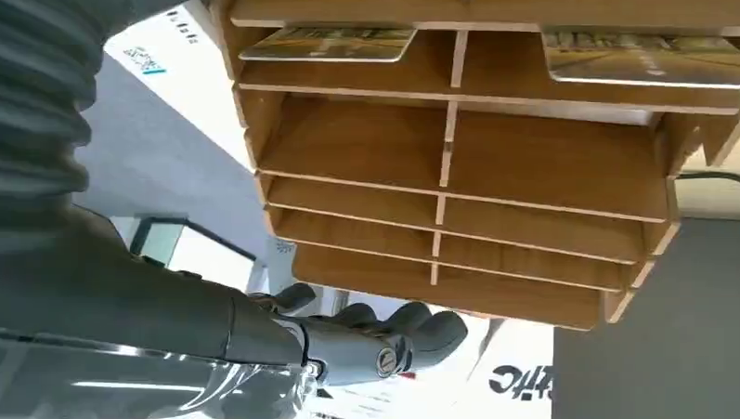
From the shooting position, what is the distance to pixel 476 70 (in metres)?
0.174

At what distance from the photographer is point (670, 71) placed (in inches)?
4.52

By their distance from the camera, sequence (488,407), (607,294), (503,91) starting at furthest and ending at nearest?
(488,407)
(607,294)
(503,91)

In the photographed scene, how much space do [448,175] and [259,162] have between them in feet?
0.334

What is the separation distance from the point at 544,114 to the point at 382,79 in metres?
0.099

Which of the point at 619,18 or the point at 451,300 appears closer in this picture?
the point at 619,18

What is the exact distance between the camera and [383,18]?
0.503ft

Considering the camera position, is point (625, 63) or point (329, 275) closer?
point (625, 63)

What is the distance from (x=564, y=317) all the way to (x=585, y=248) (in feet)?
0.173

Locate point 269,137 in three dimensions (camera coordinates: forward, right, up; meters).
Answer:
(0.225, -0.057, 0.040)

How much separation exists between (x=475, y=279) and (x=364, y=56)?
17.1 cm

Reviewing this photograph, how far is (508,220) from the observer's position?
21.9 centimetres

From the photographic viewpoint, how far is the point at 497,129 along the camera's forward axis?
0.220 m

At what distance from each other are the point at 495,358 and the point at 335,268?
615 millimetres

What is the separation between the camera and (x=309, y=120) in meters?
0.234

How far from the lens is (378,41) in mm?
140

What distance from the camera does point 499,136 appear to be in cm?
21.7

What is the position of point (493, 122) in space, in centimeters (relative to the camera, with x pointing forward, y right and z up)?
(22.3, 6.8, 4.8)

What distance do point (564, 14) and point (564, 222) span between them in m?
0.112

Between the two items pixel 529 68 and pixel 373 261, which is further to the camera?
pixel 373 261

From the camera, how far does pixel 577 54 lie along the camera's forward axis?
127 mm

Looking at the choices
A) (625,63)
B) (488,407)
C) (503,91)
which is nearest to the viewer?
(625,63)

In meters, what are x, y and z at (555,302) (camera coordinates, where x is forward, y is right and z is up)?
(0.243, 0.112, -0.056)
